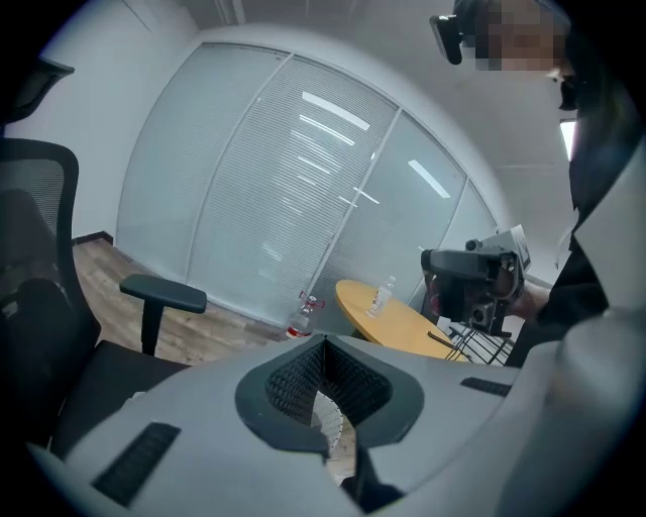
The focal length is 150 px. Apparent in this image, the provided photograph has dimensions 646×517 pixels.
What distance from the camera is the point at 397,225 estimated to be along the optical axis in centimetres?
128.3

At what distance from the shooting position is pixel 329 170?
1.10 metres

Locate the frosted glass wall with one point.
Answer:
(333, 130)

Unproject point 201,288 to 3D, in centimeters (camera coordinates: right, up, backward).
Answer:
(-114.0, -26.4, -120.2)

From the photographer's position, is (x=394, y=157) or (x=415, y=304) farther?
(x=415, y=304)

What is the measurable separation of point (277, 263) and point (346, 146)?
3.688 ft

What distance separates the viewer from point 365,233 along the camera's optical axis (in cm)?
127.0

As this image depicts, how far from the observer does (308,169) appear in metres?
1.08

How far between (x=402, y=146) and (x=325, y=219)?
3.220ft

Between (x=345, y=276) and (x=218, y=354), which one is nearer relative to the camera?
(x=218, y=354)

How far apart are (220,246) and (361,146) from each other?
4.744 feet

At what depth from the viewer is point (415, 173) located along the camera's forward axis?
1.17 metres

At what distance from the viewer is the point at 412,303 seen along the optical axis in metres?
1.52

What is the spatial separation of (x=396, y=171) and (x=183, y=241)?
1.96m

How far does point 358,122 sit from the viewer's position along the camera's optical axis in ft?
3.32

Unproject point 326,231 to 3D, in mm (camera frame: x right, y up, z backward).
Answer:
(31, 234, -1237)

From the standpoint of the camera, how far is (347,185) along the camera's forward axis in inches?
45.50

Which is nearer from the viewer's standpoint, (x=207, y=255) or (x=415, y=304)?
(x=207, y=255)
